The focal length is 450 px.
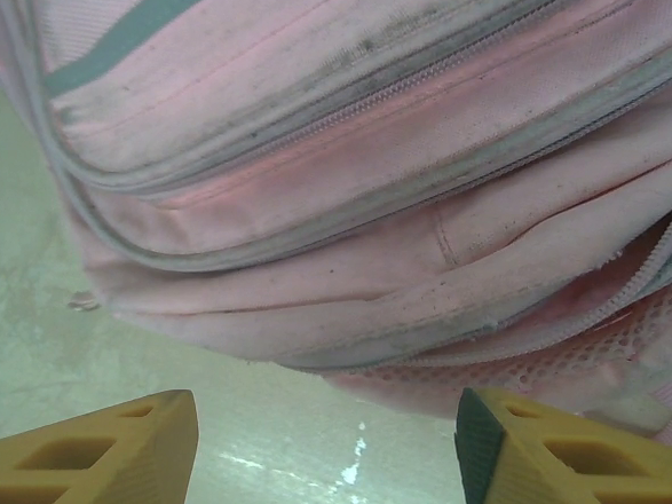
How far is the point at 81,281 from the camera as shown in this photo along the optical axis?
23.6cm

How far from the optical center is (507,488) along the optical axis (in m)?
0.072

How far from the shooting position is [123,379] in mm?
222

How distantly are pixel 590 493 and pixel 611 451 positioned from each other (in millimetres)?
15

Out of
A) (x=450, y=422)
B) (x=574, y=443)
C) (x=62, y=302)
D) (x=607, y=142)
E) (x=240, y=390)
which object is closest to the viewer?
(x=574, y=443)

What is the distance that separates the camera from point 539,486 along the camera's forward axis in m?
0.062

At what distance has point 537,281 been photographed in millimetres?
102

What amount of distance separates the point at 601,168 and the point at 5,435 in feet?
0.996

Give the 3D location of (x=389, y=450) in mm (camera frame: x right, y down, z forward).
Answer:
(21, 79, 181)

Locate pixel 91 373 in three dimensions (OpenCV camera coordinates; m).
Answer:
(-0.127, 0.063, 0.229)

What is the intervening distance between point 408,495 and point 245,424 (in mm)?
75

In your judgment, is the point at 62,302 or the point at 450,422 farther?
the point at 62,302

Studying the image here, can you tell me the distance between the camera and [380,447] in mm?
182

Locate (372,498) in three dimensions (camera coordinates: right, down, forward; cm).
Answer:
(1.5, 9.9, 18.1)

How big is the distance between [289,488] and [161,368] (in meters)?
0.082

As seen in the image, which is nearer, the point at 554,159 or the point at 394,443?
the point at 554,159

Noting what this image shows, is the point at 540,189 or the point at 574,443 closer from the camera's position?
the point at 574,443

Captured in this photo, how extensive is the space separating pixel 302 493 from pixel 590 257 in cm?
15.2

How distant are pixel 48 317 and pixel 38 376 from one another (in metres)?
0.032

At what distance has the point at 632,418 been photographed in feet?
0.512

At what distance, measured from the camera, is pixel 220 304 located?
129 millimetres

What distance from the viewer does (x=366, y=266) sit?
118 mm

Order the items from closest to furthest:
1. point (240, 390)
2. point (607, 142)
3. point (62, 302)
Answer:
point (607, 142) → point (240, 390) → point (62, 302)
